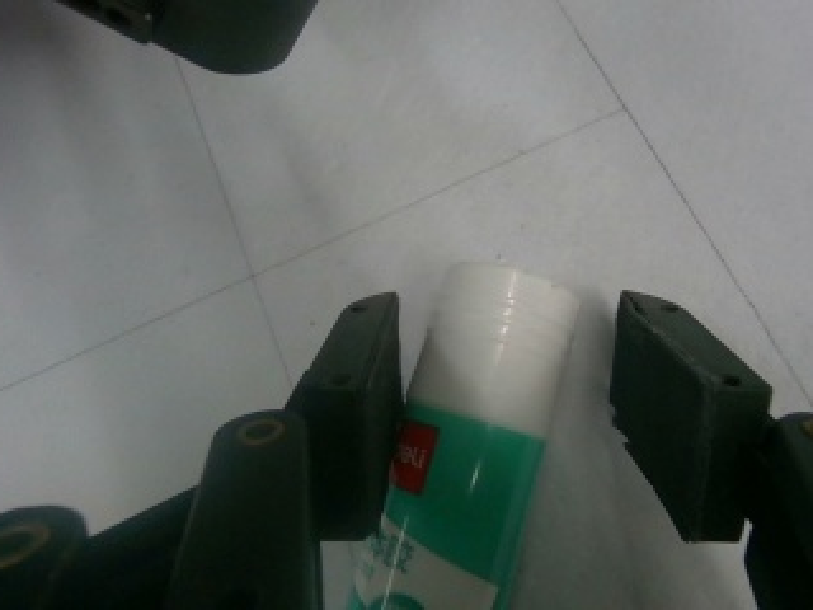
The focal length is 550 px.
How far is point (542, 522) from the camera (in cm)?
10.4
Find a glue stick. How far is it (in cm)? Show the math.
Position in the image: (481, 430)
Opposite edges: (401, 431), (539, 465)
Span in pixels = √((539 - 401)² + (465 - 431)²) = 142 px
True span ≈ 2.3 cm
Distance from the camera = focal length × true span / span in pixels = 550 × 2.3 / 142 = 8.9 cm
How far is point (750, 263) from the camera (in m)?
0.113
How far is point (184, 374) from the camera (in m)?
0.116
